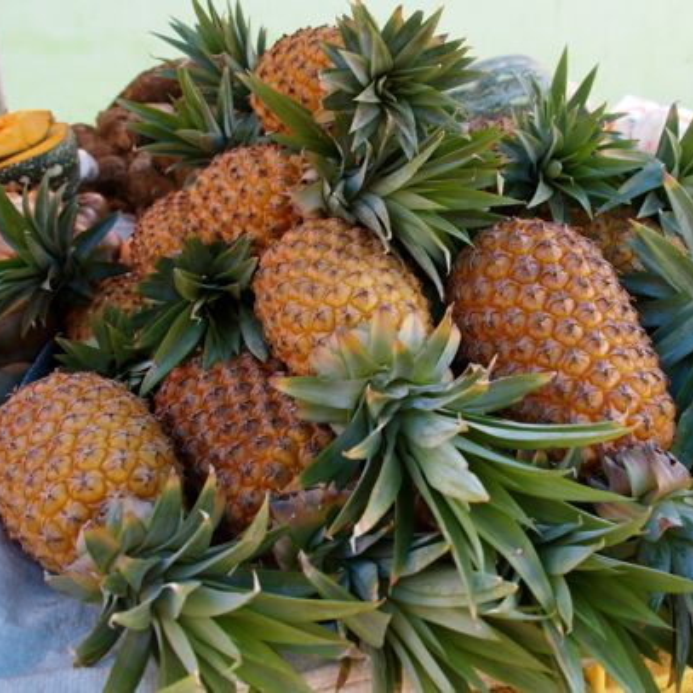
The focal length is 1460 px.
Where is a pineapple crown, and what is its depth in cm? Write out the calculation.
Pixel: (436, 445)
Edges: (314, 360), (586, 520)
Size in the image = sqrt((586 - 314)^2 + (520 - 360)^2) = 316 px
Real size ≈ 15.2 cm
Distance from the camera = focal length * real size / size in the image = 1460 * 15.2 / 316 = 70.2 cm
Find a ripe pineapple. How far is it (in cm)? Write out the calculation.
Pixel: (561, 329)
Edges: (475, 237), (671, 441)
Size in the image = sqrt((671 - 475)^2 + (441 - 237)^2) = 283 px
Real size ≈ 15.4 cm
Distance from the camera = focal length * real size / size in the image = 1460 * 15.4 / 283 = 79.4 cm
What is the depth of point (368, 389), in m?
0.69
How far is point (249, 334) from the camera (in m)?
0.82
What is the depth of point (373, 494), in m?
0.69
